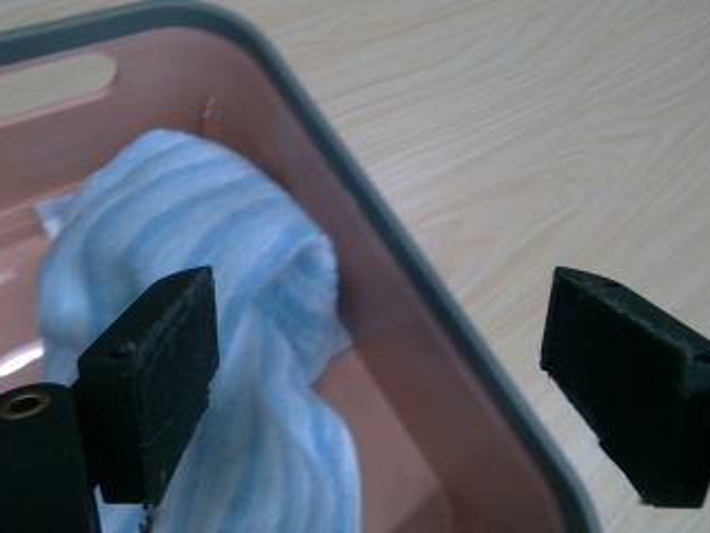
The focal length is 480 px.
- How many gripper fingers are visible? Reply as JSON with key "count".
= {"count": 2}
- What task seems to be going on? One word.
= Grasping
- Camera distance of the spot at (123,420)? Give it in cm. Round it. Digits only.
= 7
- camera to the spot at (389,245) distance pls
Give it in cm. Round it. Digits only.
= 18
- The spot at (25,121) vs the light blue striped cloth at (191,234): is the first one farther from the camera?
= Yes.
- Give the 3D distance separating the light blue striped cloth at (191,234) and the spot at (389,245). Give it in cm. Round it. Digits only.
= 7
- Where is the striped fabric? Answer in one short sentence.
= The striped fabric is in the pink bin with the grey rim.
